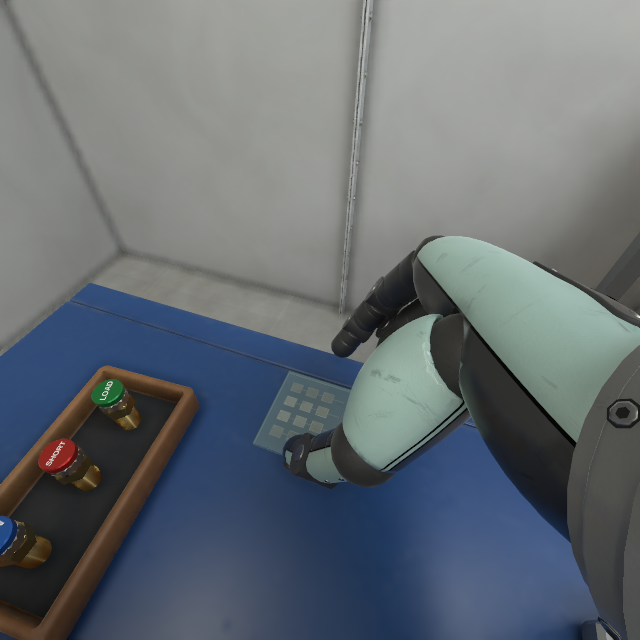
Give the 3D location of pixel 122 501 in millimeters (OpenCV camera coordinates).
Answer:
(-87, 80, 157)

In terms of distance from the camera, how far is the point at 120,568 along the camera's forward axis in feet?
0.509

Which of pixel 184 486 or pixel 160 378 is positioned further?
pixel 160 378

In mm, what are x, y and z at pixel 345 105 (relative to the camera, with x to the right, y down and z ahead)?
(66, -557, 926)

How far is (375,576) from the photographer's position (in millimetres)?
155

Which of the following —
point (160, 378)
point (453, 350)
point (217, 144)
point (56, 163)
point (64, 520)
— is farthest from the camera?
point (56, 163)

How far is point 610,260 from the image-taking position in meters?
0.968

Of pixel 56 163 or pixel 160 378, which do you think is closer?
pixel 160 378

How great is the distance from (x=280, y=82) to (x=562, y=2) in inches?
24.54

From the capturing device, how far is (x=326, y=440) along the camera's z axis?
12.4 centimetres

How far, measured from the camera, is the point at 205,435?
197mm

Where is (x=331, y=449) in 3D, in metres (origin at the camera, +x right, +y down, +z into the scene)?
(0.004, 0.041, 0.114)

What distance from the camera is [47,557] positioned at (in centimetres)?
15.3

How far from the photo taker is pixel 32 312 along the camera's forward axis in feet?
4.474

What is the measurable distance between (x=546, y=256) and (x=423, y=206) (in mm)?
378

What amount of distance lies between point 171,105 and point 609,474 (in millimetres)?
1341

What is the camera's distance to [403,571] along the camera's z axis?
15.6 centimetres

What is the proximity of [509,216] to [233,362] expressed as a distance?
3.262ft

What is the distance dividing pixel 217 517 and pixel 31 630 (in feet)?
0.232

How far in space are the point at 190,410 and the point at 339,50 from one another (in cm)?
95.6

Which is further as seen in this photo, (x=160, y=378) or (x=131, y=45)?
(x=131, y=45)

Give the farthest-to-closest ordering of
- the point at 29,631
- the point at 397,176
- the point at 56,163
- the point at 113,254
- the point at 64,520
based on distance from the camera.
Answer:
the point at 113,254 > the point at 56,163 > the point at 397,176 > the point at 64,520 > the point at 29,631

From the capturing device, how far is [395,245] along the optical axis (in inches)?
45.89
